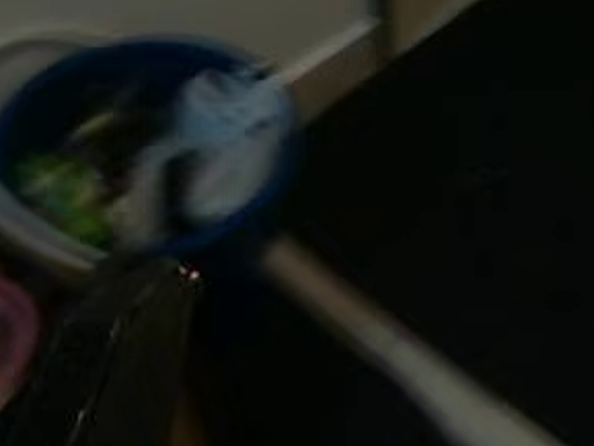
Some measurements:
Which has the larger distance to the camera, the spot at pixel x=105, y=175 or the spot at pixel x=280, y=305? -> spot at pixel x=280, y=305
Report the depth value at the spot at pixel x=101, y=107. Answer in cm. Digits only. -> 88.5
Which one is farther, camera-wise: the spot at pixel x=48, y=75 or the spot at pixel x=282, y=317? -> spot at pixel x=282, y=317
